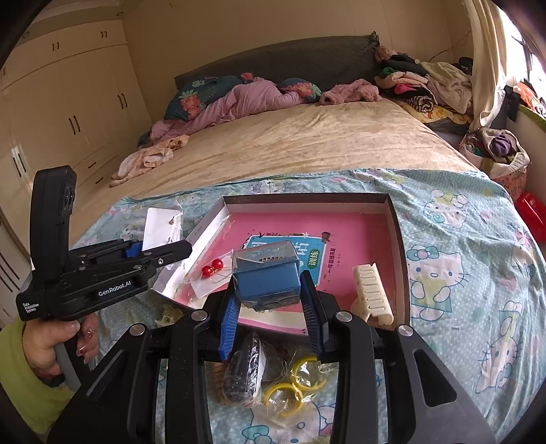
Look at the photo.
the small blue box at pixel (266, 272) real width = 1.2 inches
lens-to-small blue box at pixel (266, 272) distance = 3.9 inches
